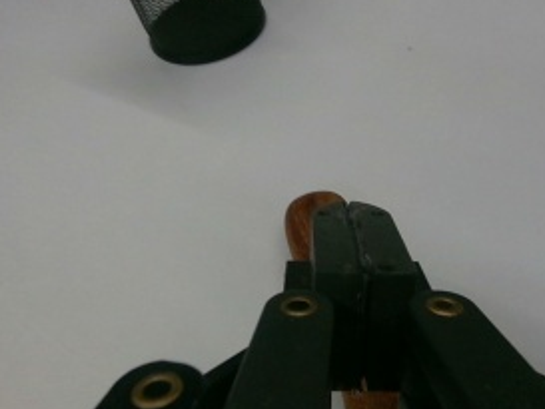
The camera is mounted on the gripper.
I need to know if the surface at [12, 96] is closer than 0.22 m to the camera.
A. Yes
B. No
B
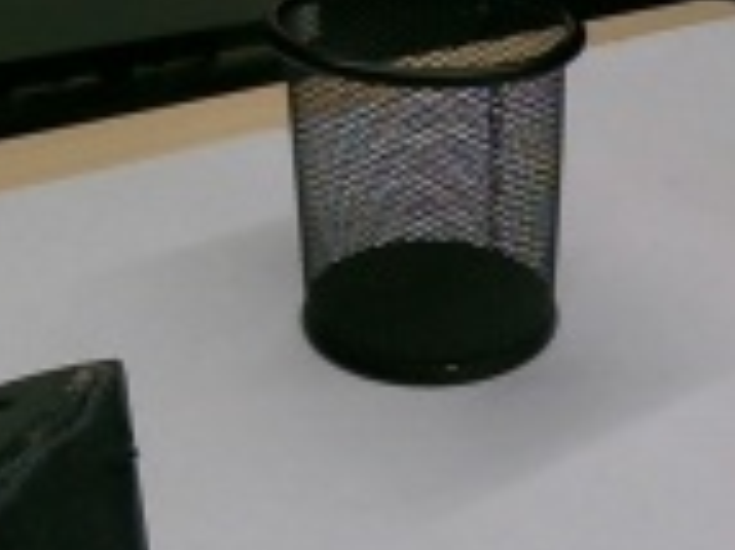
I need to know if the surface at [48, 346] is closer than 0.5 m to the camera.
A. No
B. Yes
B
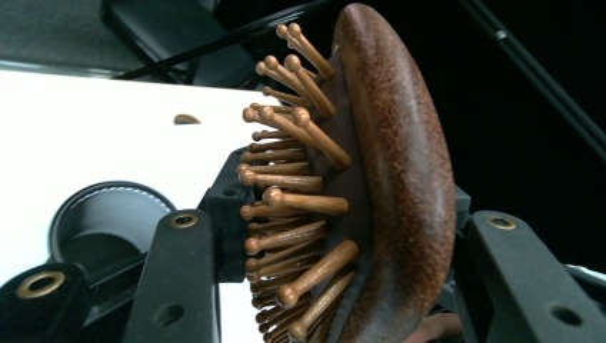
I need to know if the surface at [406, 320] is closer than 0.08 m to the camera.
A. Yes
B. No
A
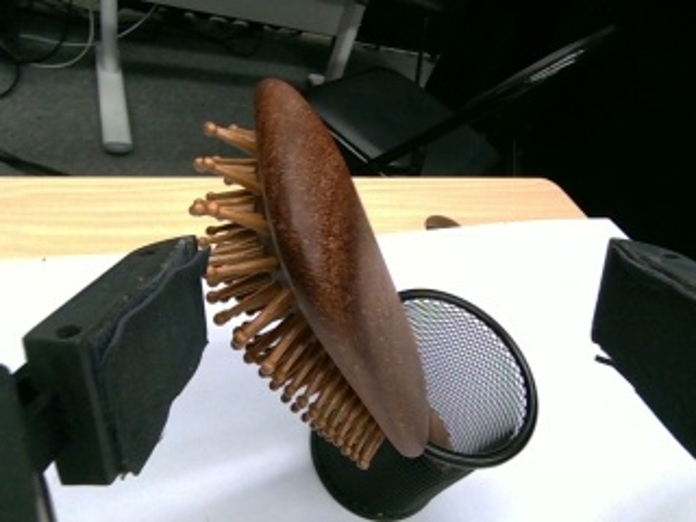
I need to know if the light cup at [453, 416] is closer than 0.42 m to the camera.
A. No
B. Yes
B
